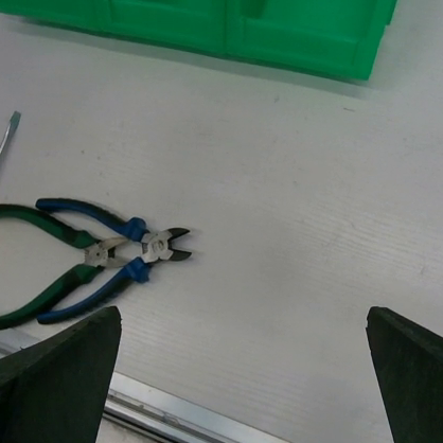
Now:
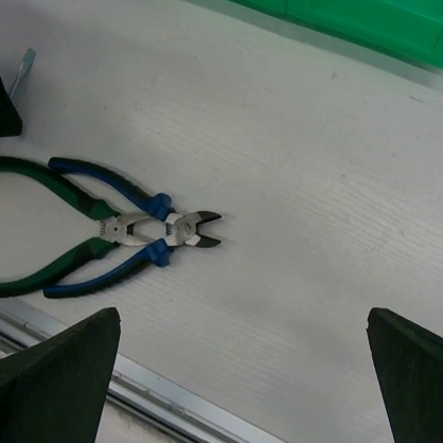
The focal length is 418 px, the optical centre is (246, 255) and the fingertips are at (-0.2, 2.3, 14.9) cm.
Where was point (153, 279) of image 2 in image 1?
[136, 296]
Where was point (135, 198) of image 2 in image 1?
[112, 225]
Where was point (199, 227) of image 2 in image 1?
[171, 242]
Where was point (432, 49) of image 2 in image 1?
[352, 65]
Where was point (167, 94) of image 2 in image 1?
[135, 134]
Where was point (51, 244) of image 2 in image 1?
[42, 276]
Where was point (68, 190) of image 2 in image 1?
[54, 225]
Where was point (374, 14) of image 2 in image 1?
[297, 43]
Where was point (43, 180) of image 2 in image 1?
[32, 219]
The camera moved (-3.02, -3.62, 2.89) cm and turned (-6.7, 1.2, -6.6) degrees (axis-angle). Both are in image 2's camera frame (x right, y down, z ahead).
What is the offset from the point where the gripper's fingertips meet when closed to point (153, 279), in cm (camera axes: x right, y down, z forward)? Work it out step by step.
Same point in image 1: (136, 296)
Lens distortion: small
Corrected for the turn = (136, 296) rotated by (6.7, -1.2, 6.6) degrees = (126, 234)
Disparity in y = 234 − 279 = -45 px
Pixels from centre = 234 − 255 = -21 px
Depth = (focal length × move down − pixels from centre × move ahead) / disparity = (418 × (-3.62) − (-21) × 2.89) / (-45) = (-1513.16 − (-60.69)) / (-45) = -1452.47 / (-45) = 32.3 cm
Right of the camera = (x − centre x) × depth / focal length = (153 − 246) × 32.3 / 418 = -7.2 cm
Down from the camera = (y − centre y) × depth / focal length = (279 − 255) × 32.3 / 418 = 1.9 cm
Offset = (right, down, depth) − fingertips = (-7.2, 1.9, 32.3) − (-0.2, 2.3, 14.9) = (-7.0, -0.4, 17.4) cm
Between the fingers? no
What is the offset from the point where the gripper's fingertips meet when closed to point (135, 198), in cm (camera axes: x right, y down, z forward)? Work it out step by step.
Same point in image 1: (112, 225)
Lens distortion: small
Corrected for the turn = (112, 225) rotated by (6.7, -1.2, 6.6) degrees = (107, 159)
Disparity in y = 159 − 198 = -39 px
Pixels from centre = 159 − 255 = -96 px
Depth = (focal length × move down − pixels from centre × move ahead) / disparity = (418 × (-3.62) − (-96) × 2.89) / (-39) = (-1513.16 − (-277.44)) / (-39) = -1235.72 / (-39) = 31.7 cm
Right of the camera = (x − centre x) × depth / focal length = (135 − 246) × 31.7 / 418 = -8.4 cm
Down from the camera = (y − centre y) × depth / focal length = (198 − 255) × 31.7 / 418 = -4.3 cm
Offset = (right, down, depth) − fingertips = (-8.4, -4.3, 31.7) − (-0.2, 2.3, 14.9) = (-8.2, -6.6, 16.8) cm
Between the fingers? no
